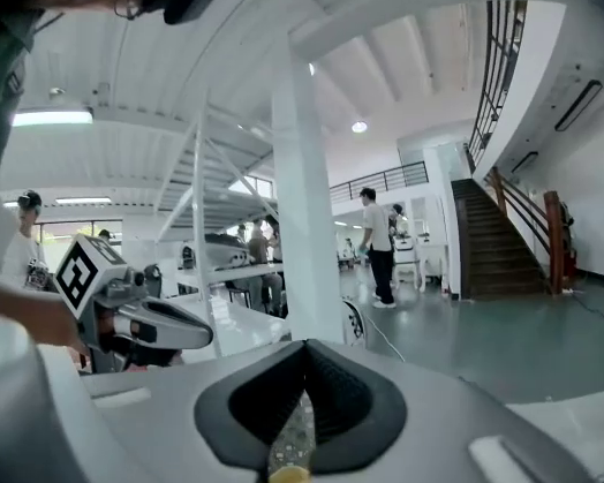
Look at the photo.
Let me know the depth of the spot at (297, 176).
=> 90.8 cm
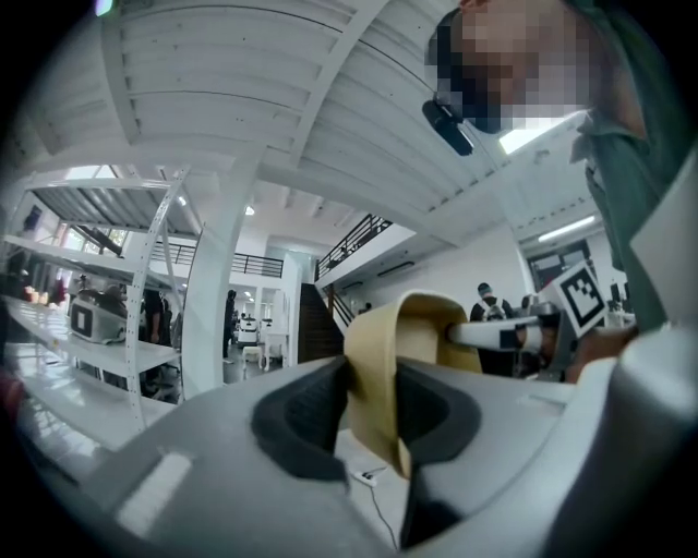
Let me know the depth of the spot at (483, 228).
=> 265.9 cm
